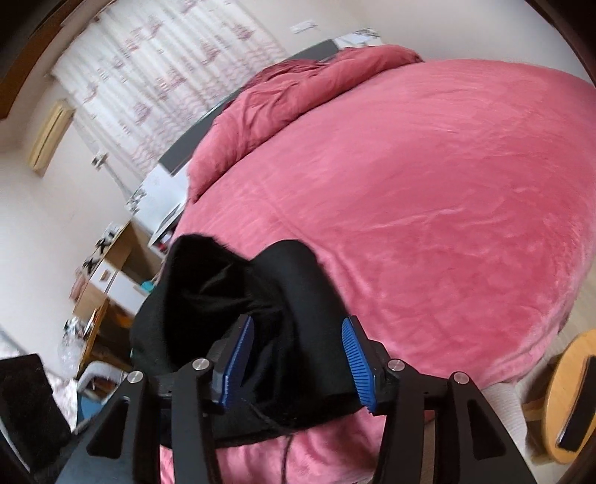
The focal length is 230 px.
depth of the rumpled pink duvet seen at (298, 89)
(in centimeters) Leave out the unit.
96.8
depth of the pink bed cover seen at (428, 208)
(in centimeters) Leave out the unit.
23.7
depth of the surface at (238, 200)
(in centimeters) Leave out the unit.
64.5
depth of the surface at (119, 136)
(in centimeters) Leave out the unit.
134.3
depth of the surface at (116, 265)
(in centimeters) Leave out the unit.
158.0
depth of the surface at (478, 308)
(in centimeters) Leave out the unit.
14.5
